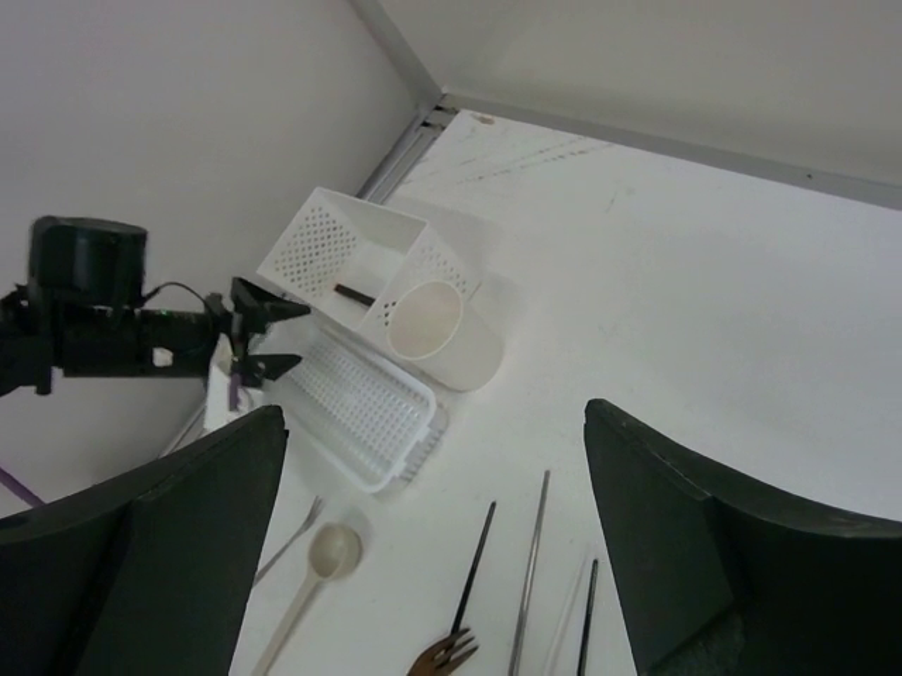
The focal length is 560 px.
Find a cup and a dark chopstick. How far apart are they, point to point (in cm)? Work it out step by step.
Cup: at (471, 344), depth ≈ 46.5 cm
Dark chopstick: at (468, 587), depth ≈ 42.8 cm
Gap across the image ≈ 18.8 cm
Depth gap = 46.5 - 42.8 = 3.7 cm
Distance = √(gap across the image² + depth gap²) = √(18.8² + 3.7²) = 19.2 cm
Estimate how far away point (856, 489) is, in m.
0.334
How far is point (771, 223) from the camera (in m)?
0.440
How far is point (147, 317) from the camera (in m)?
0.429
